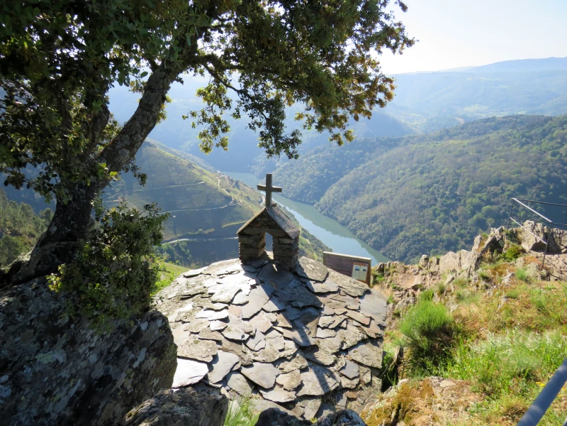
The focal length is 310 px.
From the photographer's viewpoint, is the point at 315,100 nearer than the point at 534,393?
No

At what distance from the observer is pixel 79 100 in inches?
158

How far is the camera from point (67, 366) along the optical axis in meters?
2.66

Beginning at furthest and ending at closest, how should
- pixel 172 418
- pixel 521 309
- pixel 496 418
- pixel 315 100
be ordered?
pixel 315 100
pixel 521 309
pixel 496 418
pixel 172 418

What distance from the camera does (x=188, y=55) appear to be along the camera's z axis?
19.7ft

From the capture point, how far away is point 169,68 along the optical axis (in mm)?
5254

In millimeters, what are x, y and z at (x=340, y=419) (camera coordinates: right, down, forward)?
(485, 1757, 2631)

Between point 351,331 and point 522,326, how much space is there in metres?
3.08

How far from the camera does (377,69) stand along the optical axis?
26.1 ft

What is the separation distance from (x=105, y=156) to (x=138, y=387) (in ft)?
11.0

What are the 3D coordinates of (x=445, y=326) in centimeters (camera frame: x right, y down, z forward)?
(272, 190, 519)

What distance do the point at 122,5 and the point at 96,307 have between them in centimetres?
244

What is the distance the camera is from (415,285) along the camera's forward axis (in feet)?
32.1

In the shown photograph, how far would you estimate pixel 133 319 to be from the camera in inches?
128

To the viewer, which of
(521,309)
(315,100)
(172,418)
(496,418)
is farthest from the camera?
(315,100)

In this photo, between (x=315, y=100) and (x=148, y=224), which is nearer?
(x=148, y=224)

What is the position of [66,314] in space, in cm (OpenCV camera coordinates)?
(-190, 89, 271)

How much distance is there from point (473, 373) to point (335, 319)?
3.49m

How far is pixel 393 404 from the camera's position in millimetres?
3838

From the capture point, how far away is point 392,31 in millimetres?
6996

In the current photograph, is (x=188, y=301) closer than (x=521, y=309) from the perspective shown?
No

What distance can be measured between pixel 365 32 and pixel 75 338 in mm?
7561

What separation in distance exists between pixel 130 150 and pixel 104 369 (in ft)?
11.2
